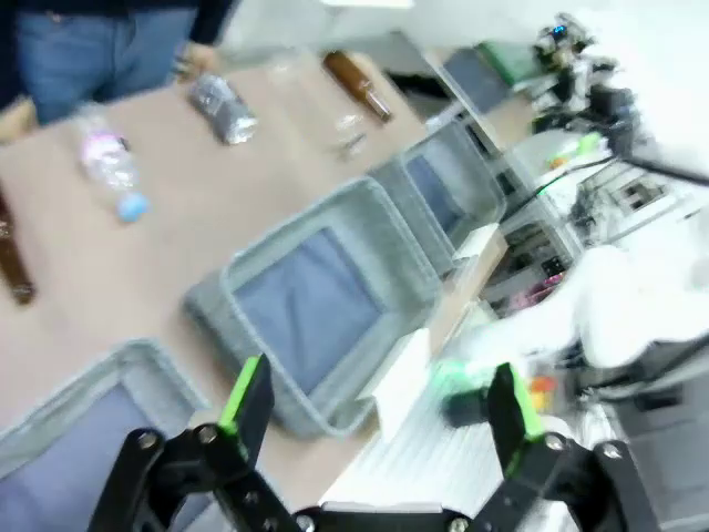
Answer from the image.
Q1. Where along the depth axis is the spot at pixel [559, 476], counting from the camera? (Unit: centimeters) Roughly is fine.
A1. The depth is 9 cm.

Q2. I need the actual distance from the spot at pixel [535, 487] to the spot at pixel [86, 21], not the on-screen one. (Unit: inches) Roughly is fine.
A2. That's roughly 25 in.

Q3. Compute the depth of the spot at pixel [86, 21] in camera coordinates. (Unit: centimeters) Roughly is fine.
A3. Close to 38 cm.

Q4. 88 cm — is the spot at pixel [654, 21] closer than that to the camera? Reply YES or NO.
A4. NO

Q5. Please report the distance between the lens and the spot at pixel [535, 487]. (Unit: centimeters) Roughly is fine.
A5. It's roughly 8 cm from the lens.

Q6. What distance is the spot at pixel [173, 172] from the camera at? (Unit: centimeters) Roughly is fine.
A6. Approximately 49 cm.

